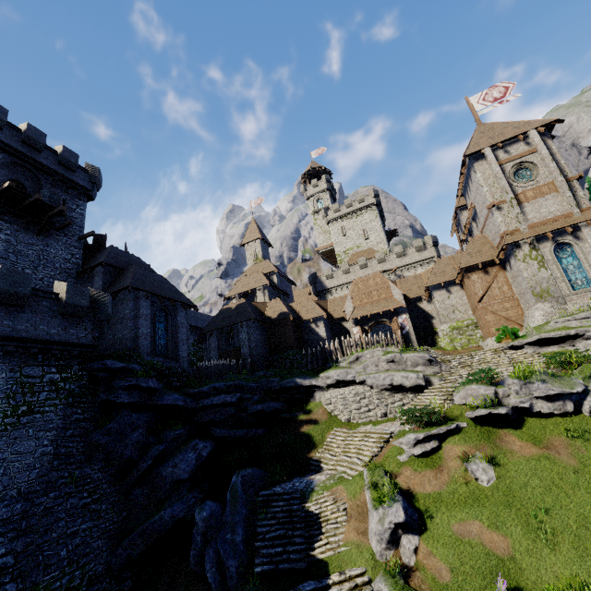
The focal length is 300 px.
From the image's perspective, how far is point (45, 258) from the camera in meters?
22.6

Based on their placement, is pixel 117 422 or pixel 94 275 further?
pixel 94 275

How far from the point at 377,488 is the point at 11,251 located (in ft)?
90.3

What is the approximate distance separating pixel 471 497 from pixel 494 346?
15234 millimetres

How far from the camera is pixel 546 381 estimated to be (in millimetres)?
14438

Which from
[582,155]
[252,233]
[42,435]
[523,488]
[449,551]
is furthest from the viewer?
[582,155]

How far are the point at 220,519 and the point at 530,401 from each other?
649 inches

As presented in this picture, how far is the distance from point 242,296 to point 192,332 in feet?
39.2

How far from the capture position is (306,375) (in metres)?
24.8

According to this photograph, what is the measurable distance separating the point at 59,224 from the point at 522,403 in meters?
33.2

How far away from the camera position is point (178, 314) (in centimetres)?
2561

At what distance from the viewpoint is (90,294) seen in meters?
19.0

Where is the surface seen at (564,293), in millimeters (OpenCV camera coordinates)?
(19457, -167, 21359)

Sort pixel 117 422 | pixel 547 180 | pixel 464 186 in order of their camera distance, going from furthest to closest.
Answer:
pixel 464 186 > pixel 547 180 > pixel 117 422

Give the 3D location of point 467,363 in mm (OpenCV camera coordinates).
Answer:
(13250, 5222, 22734)

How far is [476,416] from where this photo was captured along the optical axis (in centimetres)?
1459

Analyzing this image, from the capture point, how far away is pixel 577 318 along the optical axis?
1933cm

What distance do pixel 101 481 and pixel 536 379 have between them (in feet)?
77.0

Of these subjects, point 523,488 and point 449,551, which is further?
point 523,488

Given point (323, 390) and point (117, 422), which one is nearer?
point (117, 422)

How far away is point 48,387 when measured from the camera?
15.7 metres

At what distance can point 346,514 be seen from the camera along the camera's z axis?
14109 millimetres

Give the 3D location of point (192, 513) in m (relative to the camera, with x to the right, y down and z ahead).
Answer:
(-6.09, 12.91, 17.47)
